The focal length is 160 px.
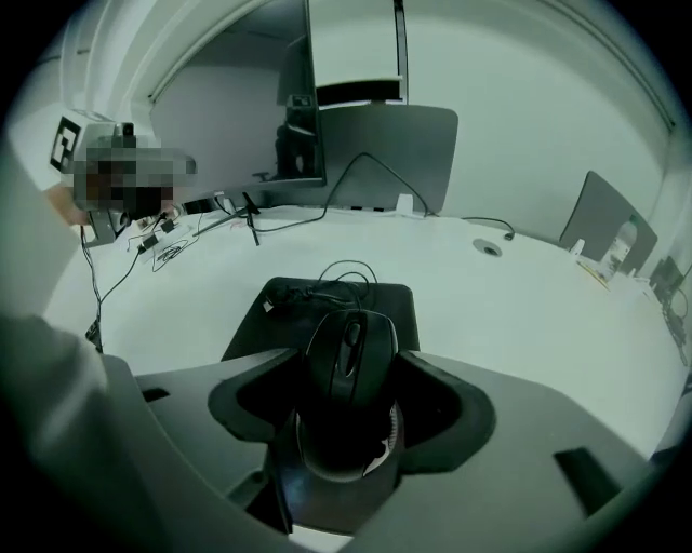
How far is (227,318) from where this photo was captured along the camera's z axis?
19.2 centimetres

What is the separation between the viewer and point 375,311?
18.8 centimetres

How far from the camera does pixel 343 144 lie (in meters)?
0.309

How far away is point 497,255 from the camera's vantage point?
260 millimetres

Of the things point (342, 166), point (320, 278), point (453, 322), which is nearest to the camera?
point (453, 322)

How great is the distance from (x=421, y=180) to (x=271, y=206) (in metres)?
0.440

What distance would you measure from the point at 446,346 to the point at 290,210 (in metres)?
0.493

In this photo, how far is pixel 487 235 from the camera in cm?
31.6

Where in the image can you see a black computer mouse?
(349,351)

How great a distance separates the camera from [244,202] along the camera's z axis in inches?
18.70

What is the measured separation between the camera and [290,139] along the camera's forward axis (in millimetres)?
220

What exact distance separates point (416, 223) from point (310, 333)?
1.103ft

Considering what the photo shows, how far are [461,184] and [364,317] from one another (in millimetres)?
634

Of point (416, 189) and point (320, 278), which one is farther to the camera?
point (416, 189)

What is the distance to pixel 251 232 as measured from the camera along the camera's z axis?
37.8 cm

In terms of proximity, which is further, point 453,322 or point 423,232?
point 423,232

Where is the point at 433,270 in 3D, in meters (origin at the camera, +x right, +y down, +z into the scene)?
(0.135, -0.005, 0.239)

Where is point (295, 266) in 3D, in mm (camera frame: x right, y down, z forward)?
(-85, -13, 266)
